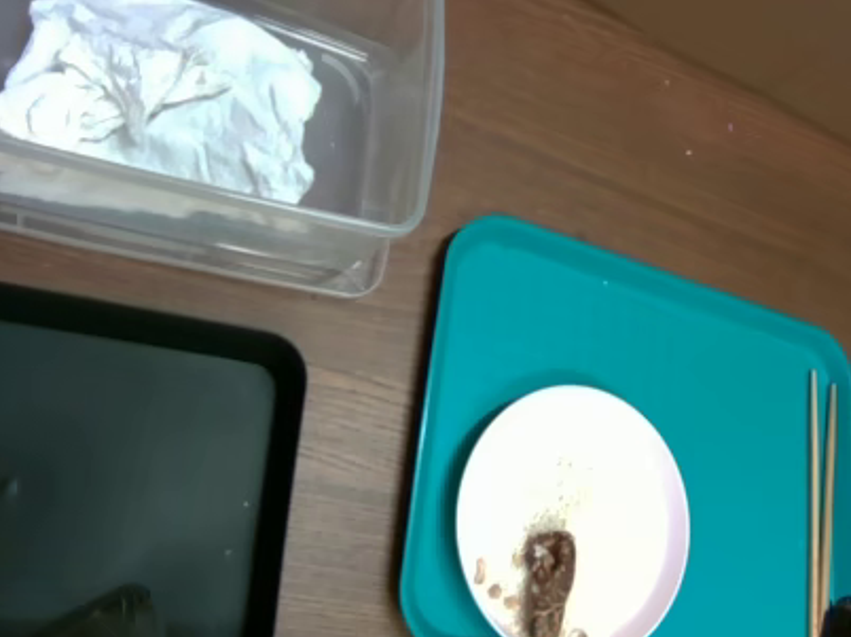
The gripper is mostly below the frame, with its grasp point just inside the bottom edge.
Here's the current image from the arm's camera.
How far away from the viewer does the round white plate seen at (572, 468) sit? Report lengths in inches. 19.0
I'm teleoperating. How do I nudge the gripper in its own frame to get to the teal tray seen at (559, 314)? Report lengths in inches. 1.9 right; 4.4 down; 16.2 forward
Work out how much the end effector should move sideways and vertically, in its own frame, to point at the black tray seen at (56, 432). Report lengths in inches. 9.0 left; 4.3 down
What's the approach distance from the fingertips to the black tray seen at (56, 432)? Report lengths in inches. 9.3
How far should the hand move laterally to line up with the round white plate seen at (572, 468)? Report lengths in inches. 2.2 right
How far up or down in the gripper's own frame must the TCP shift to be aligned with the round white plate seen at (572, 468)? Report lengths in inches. 7.7 down
